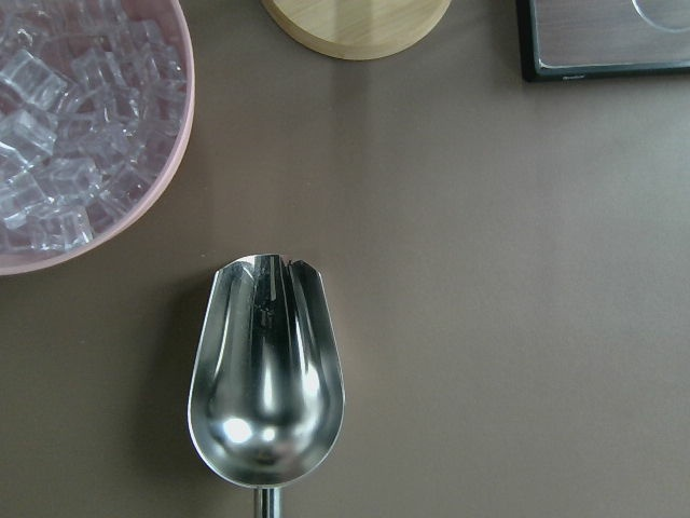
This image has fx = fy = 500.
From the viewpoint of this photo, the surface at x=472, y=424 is 36.6 cm away.
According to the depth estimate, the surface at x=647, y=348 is 38.0 cm from the camera.
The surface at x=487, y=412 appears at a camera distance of 36.8 cm.
